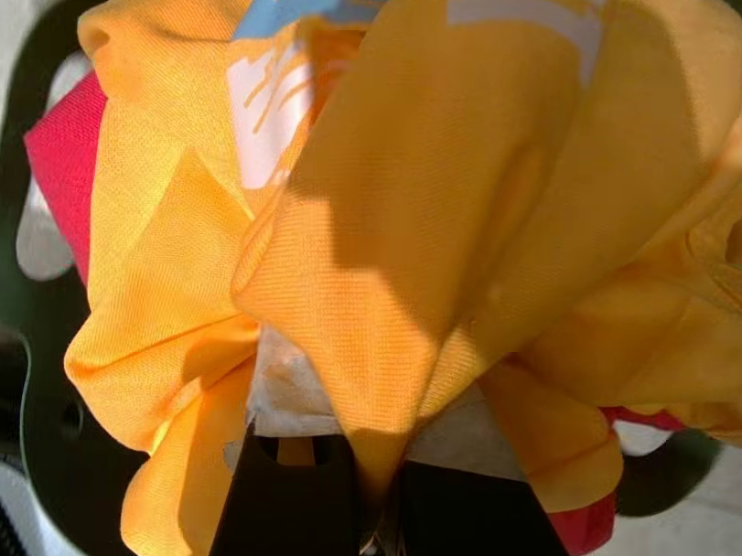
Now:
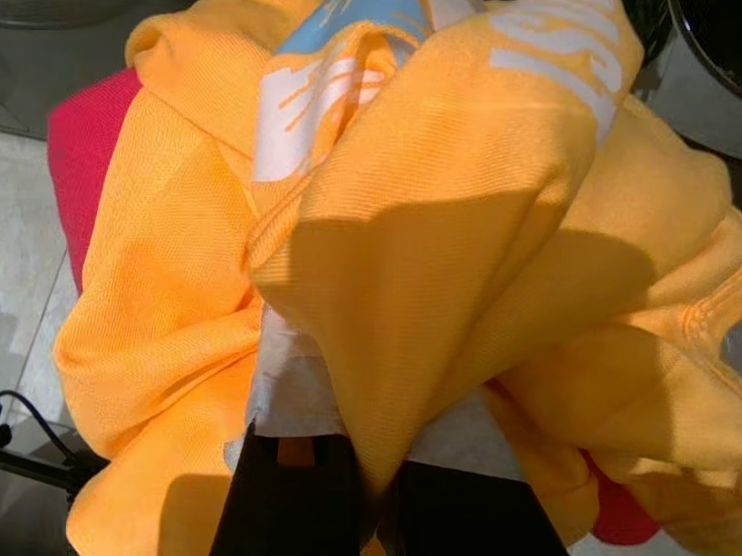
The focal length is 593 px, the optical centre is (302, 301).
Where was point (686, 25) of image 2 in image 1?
out of view
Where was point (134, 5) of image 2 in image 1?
out of view
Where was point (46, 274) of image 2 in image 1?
out of view
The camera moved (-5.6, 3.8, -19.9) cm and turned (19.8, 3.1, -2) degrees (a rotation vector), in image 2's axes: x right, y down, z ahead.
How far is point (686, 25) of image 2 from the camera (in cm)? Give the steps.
Match in image 1: out of view, so can't triangulate
Depth by eye ≈ 33.6 cm
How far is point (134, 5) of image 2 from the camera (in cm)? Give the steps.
Match in image 1: out of view, so can't triangulate
Depth by eye ≈ 51.7 cm
